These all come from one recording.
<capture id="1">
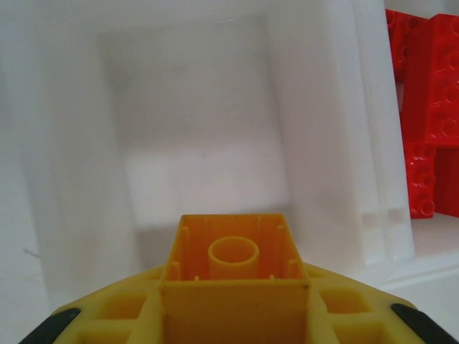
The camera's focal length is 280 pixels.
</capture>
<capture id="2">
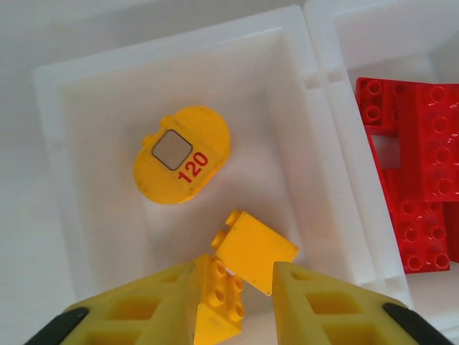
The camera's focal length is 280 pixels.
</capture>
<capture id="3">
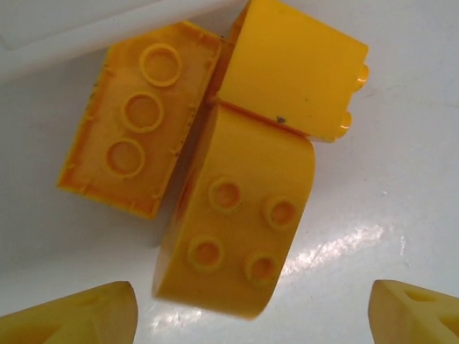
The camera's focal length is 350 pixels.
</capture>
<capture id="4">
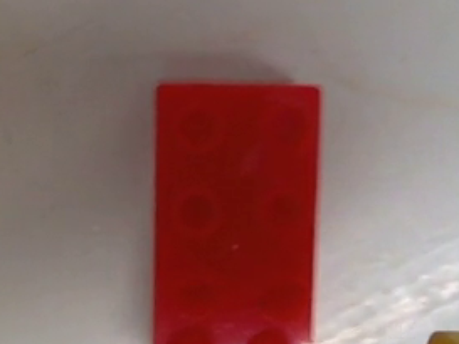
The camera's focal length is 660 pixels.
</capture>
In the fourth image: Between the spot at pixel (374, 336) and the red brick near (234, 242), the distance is 4.8 cm.
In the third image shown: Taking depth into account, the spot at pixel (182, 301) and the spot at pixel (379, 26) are 12.5 cm apart.
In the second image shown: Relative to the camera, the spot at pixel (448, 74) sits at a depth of 17.8 cm.
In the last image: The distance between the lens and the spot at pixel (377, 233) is 15.4 cm.
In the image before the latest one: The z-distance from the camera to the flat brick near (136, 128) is 10.9 cm.
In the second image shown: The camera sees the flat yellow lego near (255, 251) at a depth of 16.1 cm.
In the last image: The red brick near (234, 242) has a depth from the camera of 13.1 cm.
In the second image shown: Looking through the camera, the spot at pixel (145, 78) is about 13.4 cm away.
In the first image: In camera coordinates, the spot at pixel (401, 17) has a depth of 16.8 cm.
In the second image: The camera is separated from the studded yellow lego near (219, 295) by 14.4 cm.
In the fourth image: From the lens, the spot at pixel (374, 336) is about 15.9 cm away.
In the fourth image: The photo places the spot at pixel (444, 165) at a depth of 15.3 cm.
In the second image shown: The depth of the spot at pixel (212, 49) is 12.3 cm.
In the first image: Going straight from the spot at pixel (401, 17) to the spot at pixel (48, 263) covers 26.0 cm.
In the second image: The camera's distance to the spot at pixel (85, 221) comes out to 12.3 cm.
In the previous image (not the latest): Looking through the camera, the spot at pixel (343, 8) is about 13.0 cm away.
